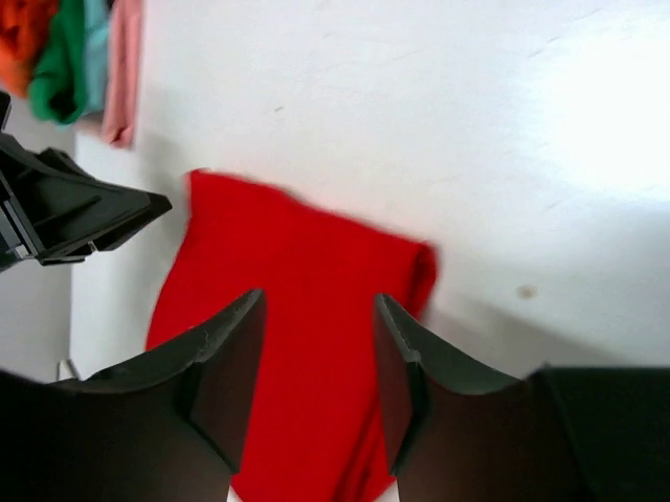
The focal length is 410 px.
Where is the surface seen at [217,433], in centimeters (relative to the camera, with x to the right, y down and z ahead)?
(-2.7, 4.0, 9.3)

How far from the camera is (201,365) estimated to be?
0.272 ft

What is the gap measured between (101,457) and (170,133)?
0.418 m

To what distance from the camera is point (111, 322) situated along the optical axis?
1.923 ft

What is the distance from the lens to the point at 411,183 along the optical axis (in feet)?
0.733

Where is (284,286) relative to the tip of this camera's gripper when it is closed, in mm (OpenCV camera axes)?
(-28, 3, 130)

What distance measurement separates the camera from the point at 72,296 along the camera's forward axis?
0.730 metres

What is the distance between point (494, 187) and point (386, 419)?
0.125 metres

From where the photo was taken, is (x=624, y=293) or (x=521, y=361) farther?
(x=521, y=361)

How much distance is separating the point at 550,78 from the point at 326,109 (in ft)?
0.442

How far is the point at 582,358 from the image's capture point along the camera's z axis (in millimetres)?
171

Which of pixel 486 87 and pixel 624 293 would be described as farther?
pixel 486 87

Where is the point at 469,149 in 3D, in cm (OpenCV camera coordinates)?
(6.6, -5.3, 20.0)

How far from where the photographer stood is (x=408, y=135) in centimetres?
22.3

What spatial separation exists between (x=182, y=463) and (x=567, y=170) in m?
0.175

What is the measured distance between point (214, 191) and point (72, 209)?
0.112m

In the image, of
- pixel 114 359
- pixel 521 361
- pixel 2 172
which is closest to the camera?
pixel 521 361

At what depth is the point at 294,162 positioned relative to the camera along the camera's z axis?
11.33 inches

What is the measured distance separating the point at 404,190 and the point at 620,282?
110 mm

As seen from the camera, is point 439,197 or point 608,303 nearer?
point 608,303

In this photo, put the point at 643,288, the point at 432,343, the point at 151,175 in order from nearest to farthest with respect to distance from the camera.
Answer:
1. the point at 432,343
2. the point at 643,288
3. the point at 151,175

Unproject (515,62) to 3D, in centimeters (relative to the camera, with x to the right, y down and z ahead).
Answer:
(8.1, -8.8, 18.2)

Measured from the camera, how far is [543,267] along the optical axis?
180mm

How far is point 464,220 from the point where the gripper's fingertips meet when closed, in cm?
9.6

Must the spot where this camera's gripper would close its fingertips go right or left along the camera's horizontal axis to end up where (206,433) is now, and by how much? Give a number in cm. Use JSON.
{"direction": "left", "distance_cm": 2.1}

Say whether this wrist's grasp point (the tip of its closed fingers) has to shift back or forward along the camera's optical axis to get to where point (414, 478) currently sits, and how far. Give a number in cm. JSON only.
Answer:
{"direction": "back", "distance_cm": 6.8}

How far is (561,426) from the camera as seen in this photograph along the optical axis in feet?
0.116
